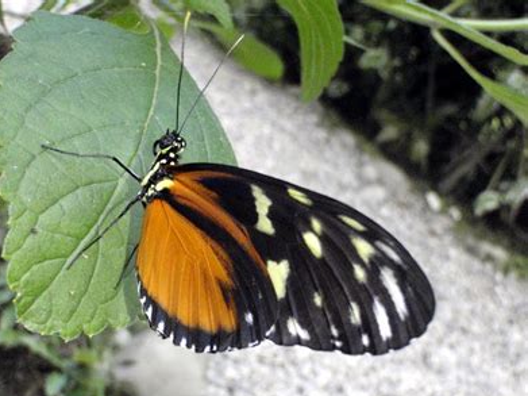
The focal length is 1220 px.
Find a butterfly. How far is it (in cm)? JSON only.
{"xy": [266, 262], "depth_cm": 21.0}
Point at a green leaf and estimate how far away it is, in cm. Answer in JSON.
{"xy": [74, 191], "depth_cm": 16.4}
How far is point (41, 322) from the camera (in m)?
0.163
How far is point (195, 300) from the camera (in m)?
0.210
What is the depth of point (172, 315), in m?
0.203
